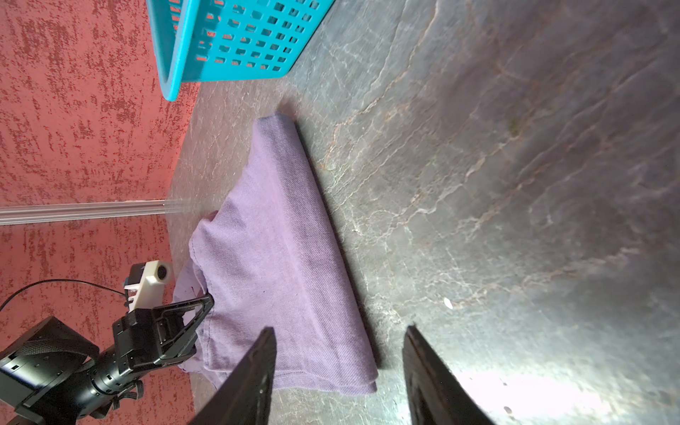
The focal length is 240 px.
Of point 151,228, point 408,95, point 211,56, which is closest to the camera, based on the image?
point 408,95

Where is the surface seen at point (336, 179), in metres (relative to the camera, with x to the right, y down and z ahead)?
(0.001, -0.024, 0.209)

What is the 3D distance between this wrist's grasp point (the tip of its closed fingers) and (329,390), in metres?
0.16

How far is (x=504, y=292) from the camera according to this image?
126 mm

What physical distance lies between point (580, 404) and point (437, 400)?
100mm

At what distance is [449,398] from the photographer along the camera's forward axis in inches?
2.46

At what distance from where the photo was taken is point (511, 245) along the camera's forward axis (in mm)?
123

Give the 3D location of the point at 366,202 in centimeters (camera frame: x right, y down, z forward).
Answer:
(2.4, -0.5, 18.7)

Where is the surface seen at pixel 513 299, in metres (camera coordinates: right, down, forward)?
(0.092, 0.044, 0.123)

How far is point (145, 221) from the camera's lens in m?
0.83

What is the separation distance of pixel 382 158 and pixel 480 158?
0.211ft

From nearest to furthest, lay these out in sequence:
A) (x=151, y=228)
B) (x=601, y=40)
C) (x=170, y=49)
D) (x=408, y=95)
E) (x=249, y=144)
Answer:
(x=601, y=40) → (x=408, y=95) → (x=170, y=49) → (x=249, y=144) → (x=151, y=228)

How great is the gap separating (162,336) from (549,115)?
1.439 feet

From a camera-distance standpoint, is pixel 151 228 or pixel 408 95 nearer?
pixel 408 95

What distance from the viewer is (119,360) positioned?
0.29m

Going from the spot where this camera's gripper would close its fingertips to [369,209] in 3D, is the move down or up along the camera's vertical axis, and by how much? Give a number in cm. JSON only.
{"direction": "up", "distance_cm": 5.0}

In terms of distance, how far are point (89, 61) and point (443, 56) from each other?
545 millimetres

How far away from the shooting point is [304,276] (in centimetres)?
21.3

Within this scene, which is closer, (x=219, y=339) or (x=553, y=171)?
(x=553, y=171)

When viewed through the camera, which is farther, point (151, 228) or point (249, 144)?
point (151, 228)

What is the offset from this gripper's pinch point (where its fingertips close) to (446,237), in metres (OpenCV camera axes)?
(0.067, -0.034, 0.051)

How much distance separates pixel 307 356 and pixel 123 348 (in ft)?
0.80

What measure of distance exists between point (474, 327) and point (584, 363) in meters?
0.04

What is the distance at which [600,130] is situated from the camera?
9.8 centimetres

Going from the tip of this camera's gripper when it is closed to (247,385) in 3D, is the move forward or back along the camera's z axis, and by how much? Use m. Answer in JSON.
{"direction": "back", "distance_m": 0.028}

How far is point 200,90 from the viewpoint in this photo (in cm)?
46.1

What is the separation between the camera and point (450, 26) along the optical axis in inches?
5.34
